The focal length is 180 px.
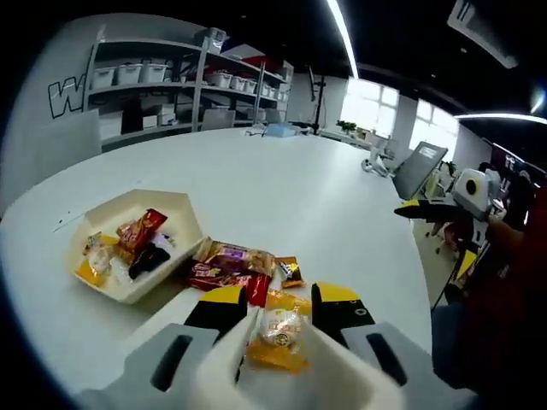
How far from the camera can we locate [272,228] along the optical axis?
0.879ft

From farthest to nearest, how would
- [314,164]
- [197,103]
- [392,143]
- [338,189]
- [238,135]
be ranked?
[392,143]
[197,103]
[238,135]
[314,164]
[338,189]

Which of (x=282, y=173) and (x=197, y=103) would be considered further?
(x=197, y=103)

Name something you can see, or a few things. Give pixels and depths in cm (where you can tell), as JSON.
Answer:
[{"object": "worktop", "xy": [282, 184], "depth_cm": 41.6}, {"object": "wrapped snack", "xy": [279, 338]}, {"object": "container", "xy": [137, 243], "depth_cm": 14.1}]

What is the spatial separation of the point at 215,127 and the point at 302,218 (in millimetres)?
2301

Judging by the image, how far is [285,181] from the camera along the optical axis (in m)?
0.441

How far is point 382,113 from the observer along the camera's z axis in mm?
4053

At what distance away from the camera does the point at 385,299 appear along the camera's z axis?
0.556 feet

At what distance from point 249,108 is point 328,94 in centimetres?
264.4

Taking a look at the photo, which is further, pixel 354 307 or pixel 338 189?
pixel 338 189

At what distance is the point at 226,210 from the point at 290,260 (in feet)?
0.483

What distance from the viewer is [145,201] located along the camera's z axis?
0.786 feet

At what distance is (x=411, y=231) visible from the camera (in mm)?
311

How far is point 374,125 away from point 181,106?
4842mm

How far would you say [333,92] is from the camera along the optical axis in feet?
14.498

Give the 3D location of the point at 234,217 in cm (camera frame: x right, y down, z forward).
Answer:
(-6.8, 1.9, 28.0)

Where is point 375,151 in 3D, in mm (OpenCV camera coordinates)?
(646, -354, 1025)

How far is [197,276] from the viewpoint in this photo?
15.5cm
